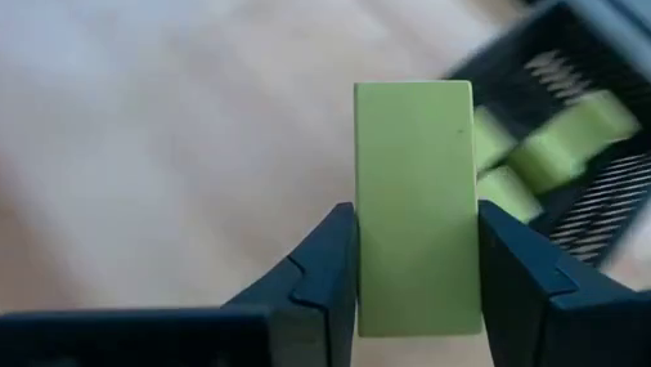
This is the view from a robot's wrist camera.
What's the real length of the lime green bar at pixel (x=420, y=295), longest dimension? Around 2.3 in
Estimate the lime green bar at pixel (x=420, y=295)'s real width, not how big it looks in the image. Around 1.1 in
